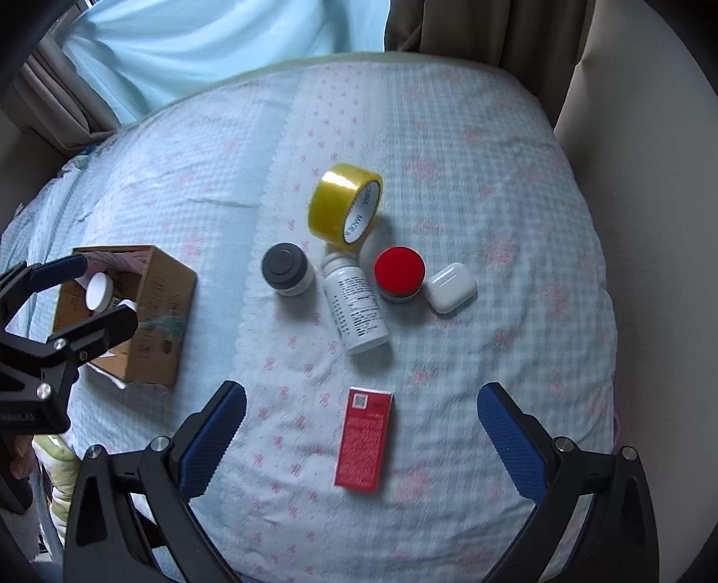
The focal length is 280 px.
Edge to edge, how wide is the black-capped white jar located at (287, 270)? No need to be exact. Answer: 6cm.
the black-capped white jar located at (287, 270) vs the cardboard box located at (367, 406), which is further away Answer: The black-capped white jar.
